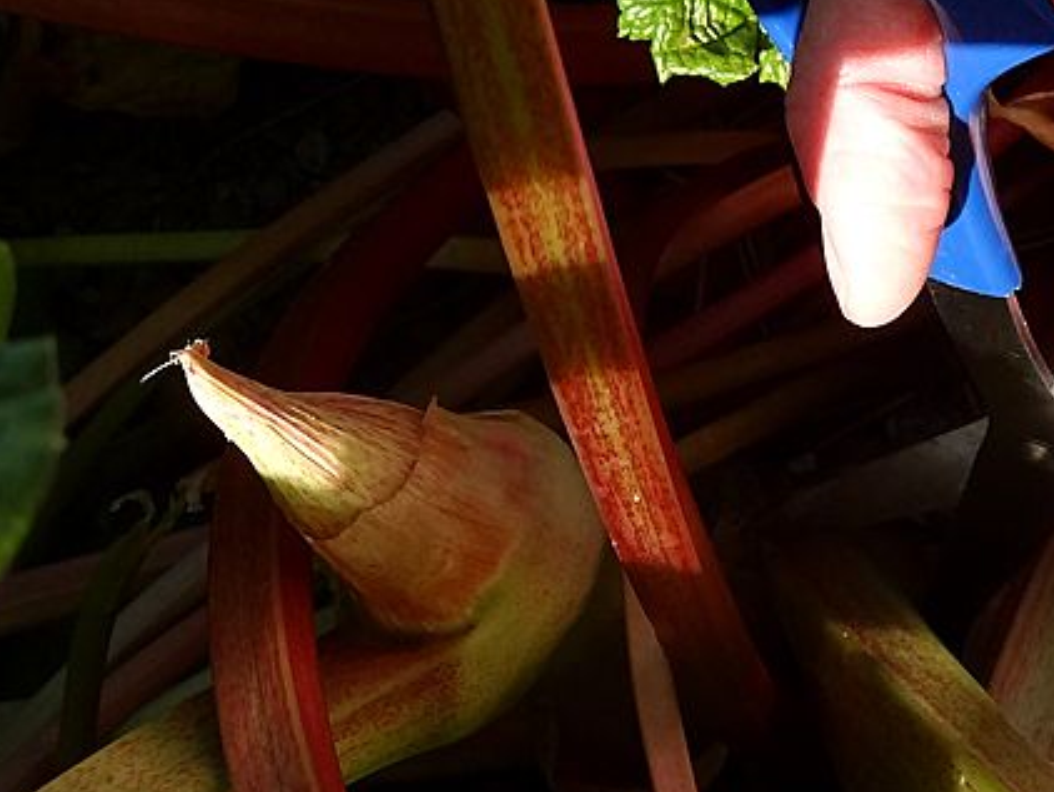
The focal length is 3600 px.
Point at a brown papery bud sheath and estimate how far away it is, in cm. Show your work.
Position in the image: (410, 495)
Edge pixels: (191, 391), (595, 565)
Span in pixels = √((595 − 191)² + (565 − 391)²) = 440 px
Actual span ≈ 7.5 cm
Depth = focal length × actual span ÷ span in pixels = 3600 × 7.5 ÷ 440 = 61.4 cm
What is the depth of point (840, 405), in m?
0.773
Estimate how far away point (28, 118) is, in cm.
82.3
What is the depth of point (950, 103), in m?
0.635
